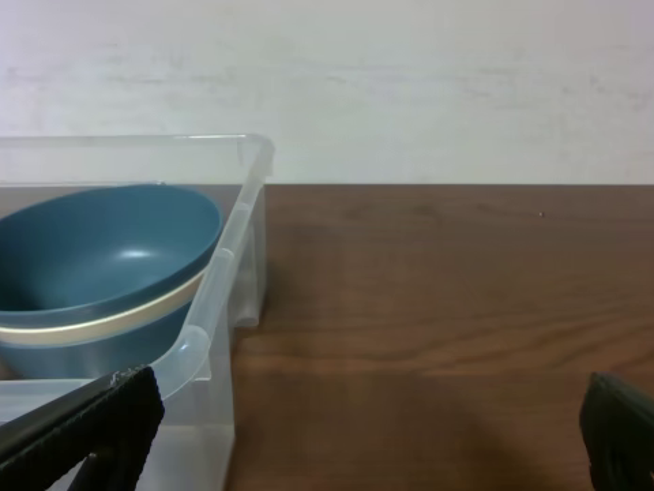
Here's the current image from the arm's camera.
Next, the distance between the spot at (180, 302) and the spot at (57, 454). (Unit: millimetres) ~211 millimetres
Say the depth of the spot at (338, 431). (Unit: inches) It's roughly 11.0 inches from the lens.
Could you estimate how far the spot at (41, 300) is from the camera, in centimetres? 34.0 centimetres or so.
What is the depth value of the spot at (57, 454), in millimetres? 73 millimetres, roughly.
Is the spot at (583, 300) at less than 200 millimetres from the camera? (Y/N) N.
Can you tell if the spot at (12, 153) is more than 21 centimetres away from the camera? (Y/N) Y.
